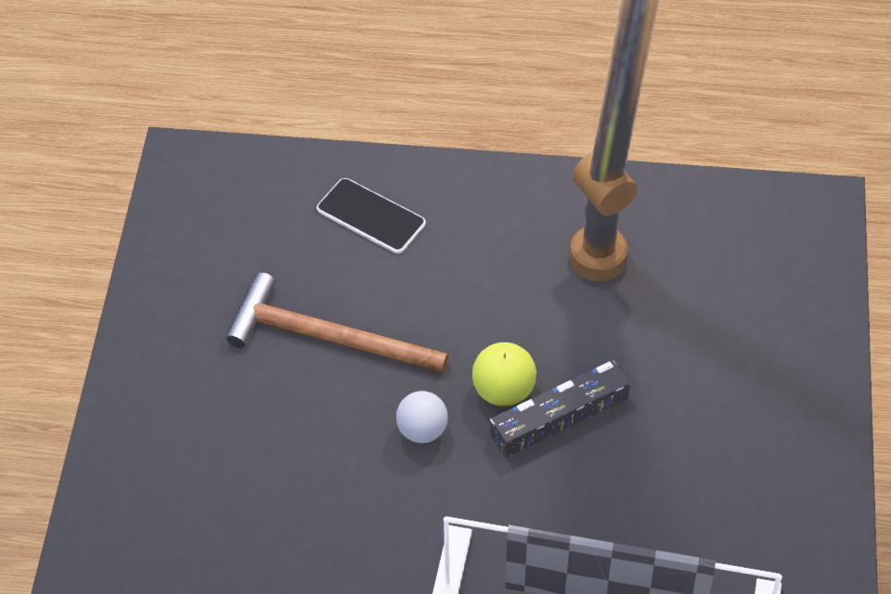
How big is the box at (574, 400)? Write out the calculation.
Physical size ≈ 19.2 cm
Opposite edges: (495, 439), (624, 376)
Apparent size = sqrt((624 - 495)^2 + (439 - 376)^2) = 144 px
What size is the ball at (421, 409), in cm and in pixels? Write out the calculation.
Physical size ≈ 6.5 cm
Opposite edges: (421, 391), (421, 442)
Apparent size = 442 - 391 = 51 px
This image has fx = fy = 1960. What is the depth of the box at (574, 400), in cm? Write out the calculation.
Distance from the camera = focal length * physical size / apparent size = 1960 * 19.2 / 144 = 261.3 cm
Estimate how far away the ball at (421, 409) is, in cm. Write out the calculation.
Distance from the camera = focal length * physical size / apparent size = 1960 * 6.5 / 51 = 249.8 cm
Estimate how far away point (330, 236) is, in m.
2.745
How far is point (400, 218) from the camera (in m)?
2.751
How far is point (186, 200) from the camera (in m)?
2.786
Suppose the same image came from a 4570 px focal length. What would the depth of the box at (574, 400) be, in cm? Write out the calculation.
Distance from the camera = focal length * physical size / apparent size = 4570 * 19.2 / 144 = 609.3 cm
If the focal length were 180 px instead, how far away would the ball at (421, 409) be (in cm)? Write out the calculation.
Distance from the camera = focal length * physical size / apparent size = 180 * 6.5 / 51 = 22.9 cm
